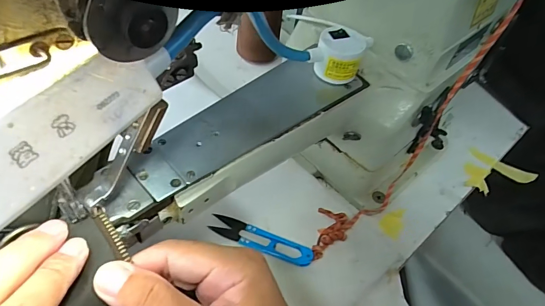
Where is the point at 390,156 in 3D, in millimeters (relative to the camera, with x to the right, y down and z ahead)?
(119, 3, 385)

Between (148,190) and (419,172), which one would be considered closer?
(148,190)

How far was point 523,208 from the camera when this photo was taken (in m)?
0.551

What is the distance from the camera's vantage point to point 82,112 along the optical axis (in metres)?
0.114

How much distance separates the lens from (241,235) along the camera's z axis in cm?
36.3

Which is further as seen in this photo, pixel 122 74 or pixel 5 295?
pixel 5 295

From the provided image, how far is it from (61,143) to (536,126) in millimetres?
575

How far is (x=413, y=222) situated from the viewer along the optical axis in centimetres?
41.7

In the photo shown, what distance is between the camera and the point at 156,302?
17.8 centimetres

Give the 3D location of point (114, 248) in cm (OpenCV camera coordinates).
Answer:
(-8.5, 5.1, 20.3)

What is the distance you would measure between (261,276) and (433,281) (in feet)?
1.725

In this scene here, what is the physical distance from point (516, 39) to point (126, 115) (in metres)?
0.528

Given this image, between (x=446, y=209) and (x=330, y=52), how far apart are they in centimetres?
24.9

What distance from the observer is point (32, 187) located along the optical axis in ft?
0.342

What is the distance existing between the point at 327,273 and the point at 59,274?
0.228 meters

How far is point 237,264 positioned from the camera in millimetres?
206

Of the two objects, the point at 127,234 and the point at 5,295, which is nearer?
the point at 5,295

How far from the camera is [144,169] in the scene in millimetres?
239

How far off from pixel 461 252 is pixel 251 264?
0.512m

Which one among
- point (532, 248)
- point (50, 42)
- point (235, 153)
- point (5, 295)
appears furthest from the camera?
point (532, 248)

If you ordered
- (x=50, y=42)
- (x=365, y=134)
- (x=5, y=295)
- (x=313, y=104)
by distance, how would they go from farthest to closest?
(x=365, y=134)
(x=313, y=104)
(x=5, y=295)
(x=50, y=42)

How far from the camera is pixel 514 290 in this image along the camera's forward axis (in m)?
0.585

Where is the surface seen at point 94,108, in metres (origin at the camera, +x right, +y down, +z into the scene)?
(-0.055, -0.014, 0.117)
